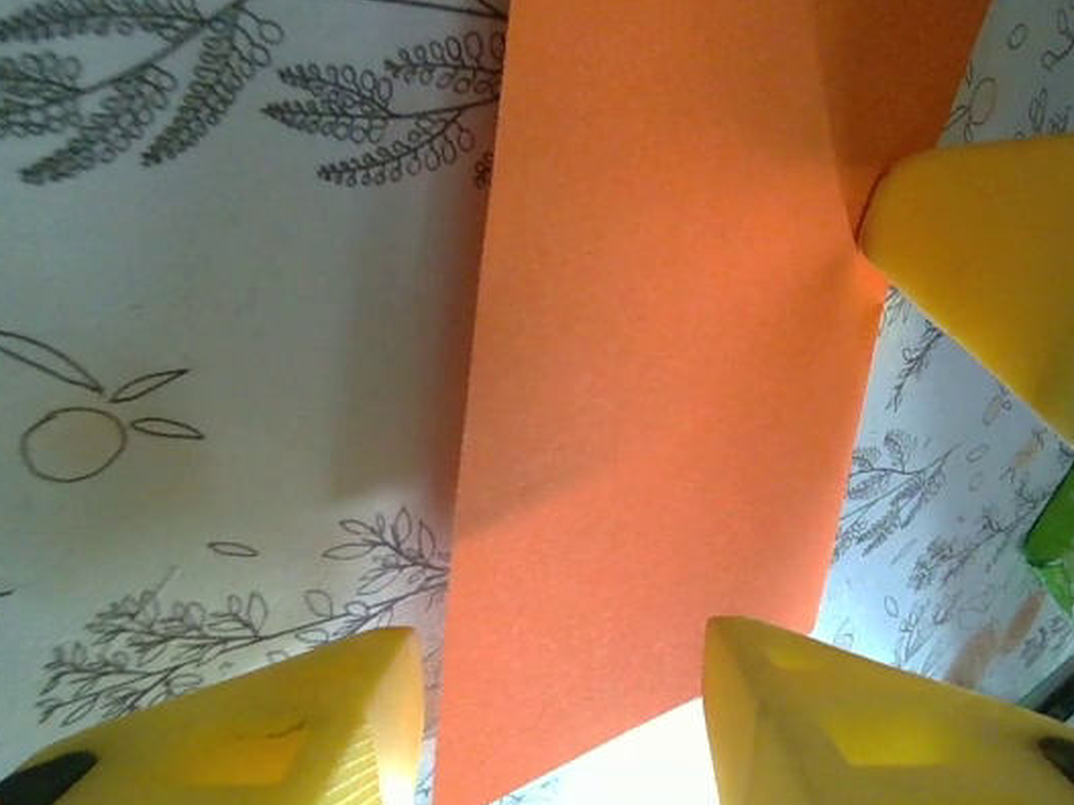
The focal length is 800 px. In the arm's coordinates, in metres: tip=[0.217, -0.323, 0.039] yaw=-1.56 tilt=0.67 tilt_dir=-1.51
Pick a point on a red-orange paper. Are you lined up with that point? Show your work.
Red-orange paper: at (734, 47)
Going straight down, the gripper lands at: (471, 577)
Offset right in the image ≈ 0.044 m
Offset up in the image ≈ 0.066 m
Image right, in the arm's axes = (cos(yaw), sin(yaw)) = (cos(-1.56), sin(-1.56)) = (0.011, -1.000)
Image up, in the arm's axes = (-sin(yaw), cos(yaw)) = (1.000, 0.011)
Move = offset right × image right + offset up × image up = 0.044 × (0.011, -1.000) + 0.066 × (1.000, 0.011) = (0.066, -0.043) m
Goal = tip + move = (0.217, -0.323) + (0.066, -0.043) = (0.283, -0.366) m
Length of the move = √(0.066² + (-0.043)²) = 0.079 m
Lined up (within 0.02 m)? 0.079 ≥ 0.02, so no
